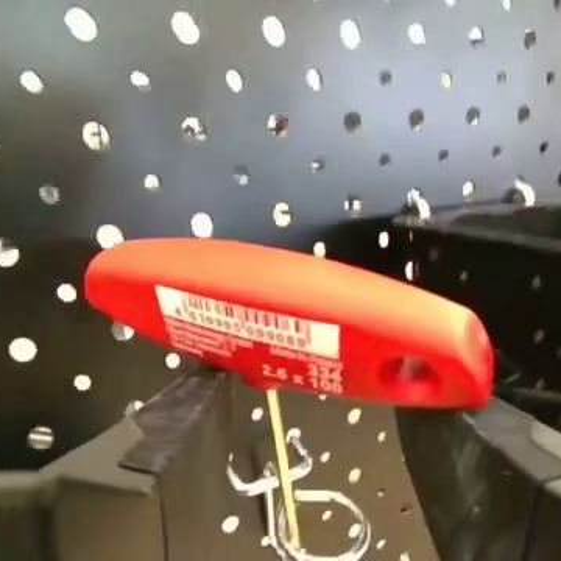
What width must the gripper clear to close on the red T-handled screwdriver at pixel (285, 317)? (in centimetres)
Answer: Just about 2.4 cm.
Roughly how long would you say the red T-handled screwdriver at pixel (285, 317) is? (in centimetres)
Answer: 7.1 cm end to end.
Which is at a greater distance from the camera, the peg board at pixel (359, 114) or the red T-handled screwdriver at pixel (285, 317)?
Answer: Looks like the peg board.
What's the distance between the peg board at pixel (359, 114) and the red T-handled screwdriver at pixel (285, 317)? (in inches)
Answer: About 5.1 in apart.
